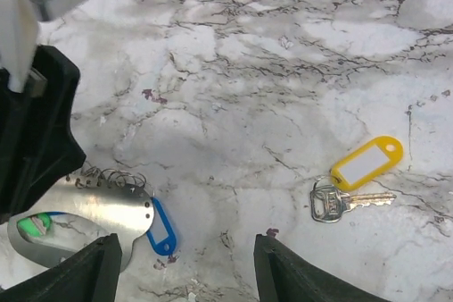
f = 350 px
Plotting raw top-origin pixel (x, y) centers on a standard y-up chart, which point sits nearer the chart's bottom, the blue tag at <161, 236> or the yellow key at <381, 154>? Format: JSON Answer: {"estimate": "the yellow key"}
If the gripper needs to retreat from the yellow key at <381, 154>, does it go left or right from the camera's viewpoint? Format: JSON Answer: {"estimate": "left"}
To crop the yellow key at <381, 154> out of this picture while leaving the blue tag at <161, 236> in, which edge, right or left, should the crop come from? Format: JSON Answer: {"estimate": "right"}
